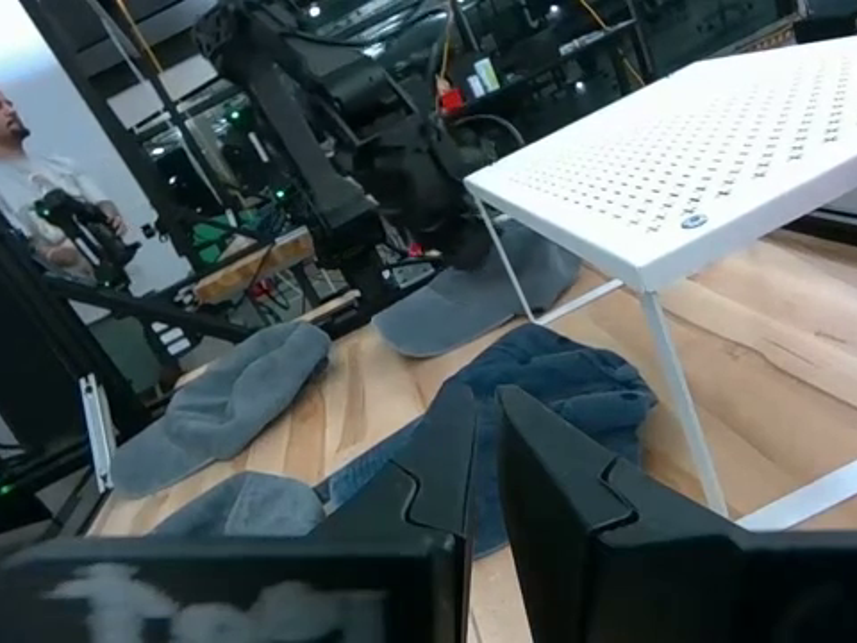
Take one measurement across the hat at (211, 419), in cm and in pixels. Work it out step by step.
True size ≈ 27.7 cm
Edge pixels: (122, 491), (322, 330)
Apparent size = sqrt((322 - 122)^2 + (491 - 330)^2) = 257 px
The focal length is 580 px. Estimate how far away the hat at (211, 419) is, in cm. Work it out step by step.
Distance = focal length * true size / apparent size = 580 * 27.7 / 257 = 62.5 cm
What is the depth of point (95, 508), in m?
0.639
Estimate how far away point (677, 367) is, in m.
0.234
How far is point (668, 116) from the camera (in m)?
0.377
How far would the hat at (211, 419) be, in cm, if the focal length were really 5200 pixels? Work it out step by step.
Distance = focal length * true size / apparent size = 5200 * 27.7 / 257 = 560.5 cm
